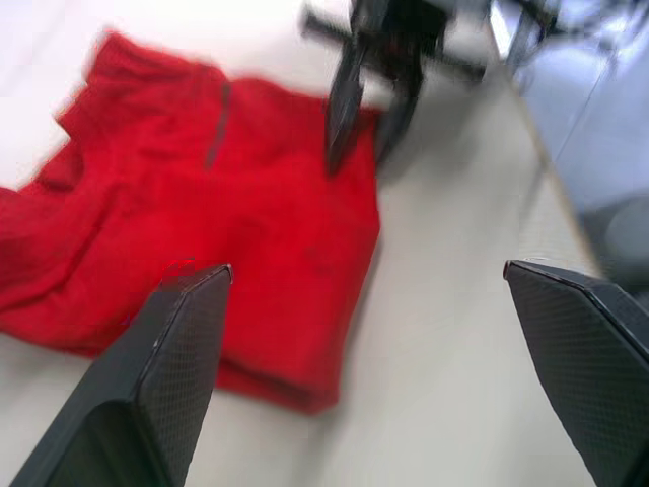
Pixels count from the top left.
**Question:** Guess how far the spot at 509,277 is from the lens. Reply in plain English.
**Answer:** The spot at 509,277 appears at a camera distance of 98 mm.

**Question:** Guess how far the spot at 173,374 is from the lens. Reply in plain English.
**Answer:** The spot at 173,374 appears at a camera distance of 64 mm.

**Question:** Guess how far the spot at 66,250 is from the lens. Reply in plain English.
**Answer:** The spot at 66,250 appears at a camera distance of 197 mm.

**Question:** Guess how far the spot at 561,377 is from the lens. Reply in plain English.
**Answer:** The spot at 561,377 appears at a camera distance of 76 mm.

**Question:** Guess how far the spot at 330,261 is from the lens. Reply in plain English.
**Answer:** The spot at 330,261 appears at a camera distance of 188 mm.

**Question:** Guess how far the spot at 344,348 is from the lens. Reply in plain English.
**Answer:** The spot at 344,348 appears at a camera distance of 171 mm.

